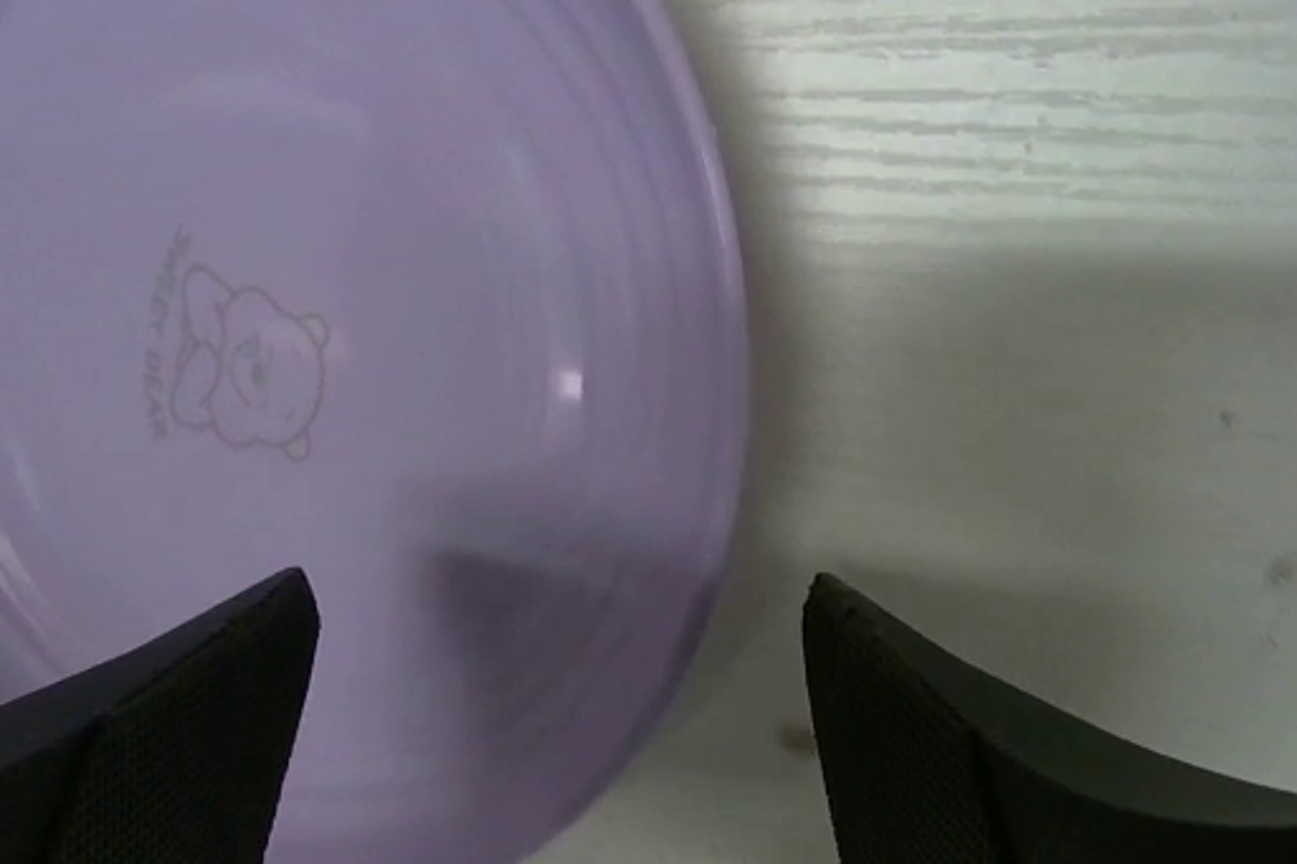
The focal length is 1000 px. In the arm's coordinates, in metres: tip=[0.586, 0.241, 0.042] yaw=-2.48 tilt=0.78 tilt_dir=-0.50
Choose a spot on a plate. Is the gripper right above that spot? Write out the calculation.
Plate: at (267, 348)
Going straight down, the gripper lands at: (600, 567)
Error right in the image ≈ -0.062 m
Error up in the image ≈ 0.036 m
Image right, in the arm's axes = (cos(yaw), sin(yaw)) = (cos(-2.48), sin(-2.48)) = (-0.789, -0.614)
Image up, in the arm's axes = (-sin(yaw), cos(yaw)) = (0.614, -0.789)
Move = error right * image right + error up * image up = -0.062 * (-0.789, -0.614) + 0.036 * (0.614, -0.789) = (0.071, 0.010) m
Goal = tip + move = (0.586, 0.241) + (0.071, 0.010) = (0.657, 0.251) m
Distance to move = sqrt(0.071^2 + 0.010^2) = 0.072 m
Lined up (within 0.02 m)? 0.072 >= 0.02, so no
